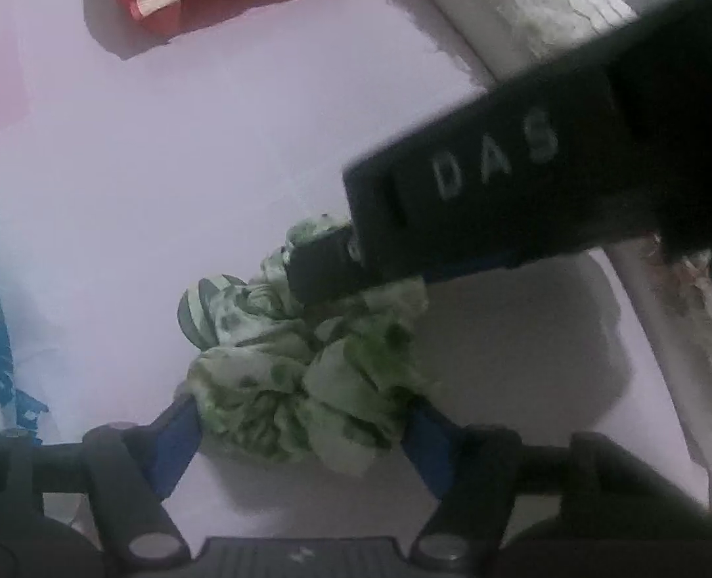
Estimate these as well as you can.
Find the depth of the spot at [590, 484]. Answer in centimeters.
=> 7.8 cm
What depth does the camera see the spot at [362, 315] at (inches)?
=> 5.4 in
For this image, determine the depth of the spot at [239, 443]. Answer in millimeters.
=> 135 mm
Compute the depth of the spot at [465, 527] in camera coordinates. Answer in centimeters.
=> 6.7 cm
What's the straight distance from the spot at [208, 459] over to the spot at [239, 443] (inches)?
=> 1.2 in
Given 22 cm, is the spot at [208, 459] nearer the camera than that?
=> yes
